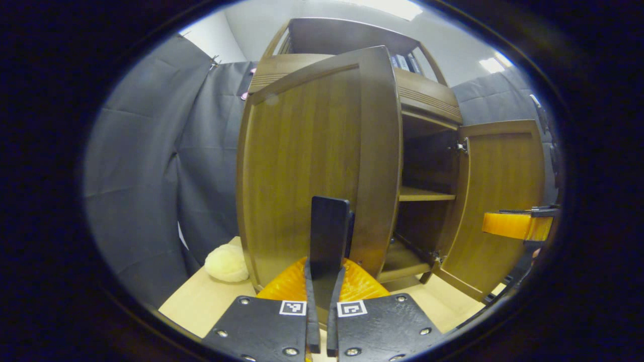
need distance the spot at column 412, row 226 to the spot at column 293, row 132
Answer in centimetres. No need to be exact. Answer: 66 centimetres
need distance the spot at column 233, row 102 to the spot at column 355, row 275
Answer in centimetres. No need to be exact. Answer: 117 centimetres
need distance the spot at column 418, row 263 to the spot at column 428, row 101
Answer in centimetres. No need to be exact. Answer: 59 centimetres
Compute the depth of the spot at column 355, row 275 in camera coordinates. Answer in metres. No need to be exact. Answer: 0.10 metres
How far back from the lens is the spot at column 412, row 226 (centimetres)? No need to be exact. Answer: 60 centimetres
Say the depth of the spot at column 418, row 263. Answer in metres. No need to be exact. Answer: 0.44 metres
